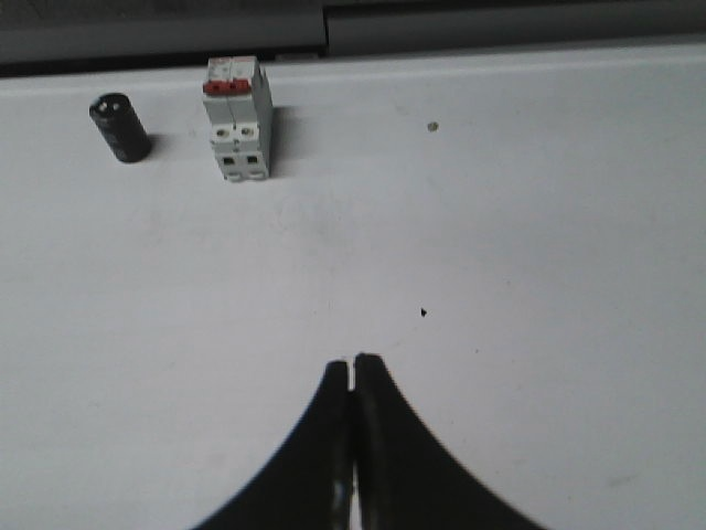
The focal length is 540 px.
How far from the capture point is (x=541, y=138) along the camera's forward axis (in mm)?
433

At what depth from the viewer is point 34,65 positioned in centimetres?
50.3

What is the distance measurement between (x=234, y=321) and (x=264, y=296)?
0.026 metres

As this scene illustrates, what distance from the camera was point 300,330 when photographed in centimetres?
34.9

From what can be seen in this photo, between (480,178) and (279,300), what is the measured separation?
178 millimetres

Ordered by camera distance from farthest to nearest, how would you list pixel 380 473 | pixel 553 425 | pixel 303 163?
1. pixel 303 163
2. pixel 553 425
3. pixel 380 473

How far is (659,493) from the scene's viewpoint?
0.284m

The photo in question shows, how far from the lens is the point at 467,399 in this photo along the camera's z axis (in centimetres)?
31.7

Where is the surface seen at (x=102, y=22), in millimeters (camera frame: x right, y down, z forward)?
(-207, -192, 459)

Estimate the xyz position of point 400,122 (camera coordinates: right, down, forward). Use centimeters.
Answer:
(4.3, -10.8, 45.2)

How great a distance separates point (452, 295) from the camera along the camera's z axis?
0.357 m

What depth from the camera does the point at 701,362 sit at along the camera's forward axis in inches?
12.70

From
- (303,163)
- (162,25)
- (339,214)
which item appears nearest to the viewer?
(339,214)

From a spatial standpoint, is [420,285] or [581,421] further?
[420,285]

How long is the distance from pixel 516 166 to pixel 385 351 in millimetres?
184

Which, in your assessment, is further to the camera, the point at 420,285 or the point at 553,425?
the point at 420,285

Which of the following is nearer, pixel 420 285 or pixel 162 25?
pixel 420 285

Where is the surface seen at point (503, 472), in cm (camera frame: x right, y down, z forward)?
(8.3, 11.8, 29.4)

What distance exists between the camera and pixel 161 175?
432mm

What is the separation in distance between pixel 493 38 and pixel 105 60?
1.160 feet

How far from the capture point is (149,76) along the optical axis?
49.6 cm

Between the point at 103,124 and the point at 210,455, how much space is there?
0.822 ft

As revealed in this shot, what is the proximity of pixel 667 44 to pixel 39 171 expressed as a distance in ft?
1.796
